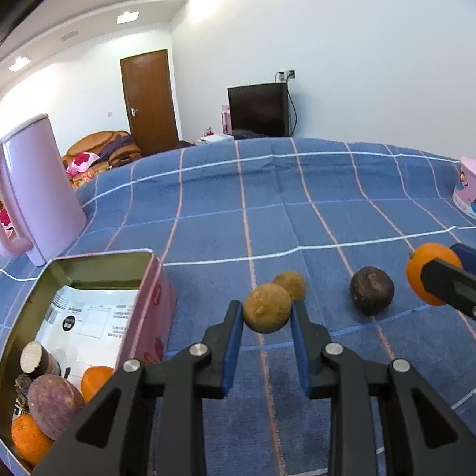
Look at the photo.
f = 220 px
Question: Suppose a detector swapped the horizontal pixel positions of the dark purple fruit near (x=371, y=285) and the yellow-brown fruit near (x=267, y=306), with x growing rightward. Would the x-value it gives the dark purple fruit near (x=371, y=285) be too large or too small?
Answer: too small

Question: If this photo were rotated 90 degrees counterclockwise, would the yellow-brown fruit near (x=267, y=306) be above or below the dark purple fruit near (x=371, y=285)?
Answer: below

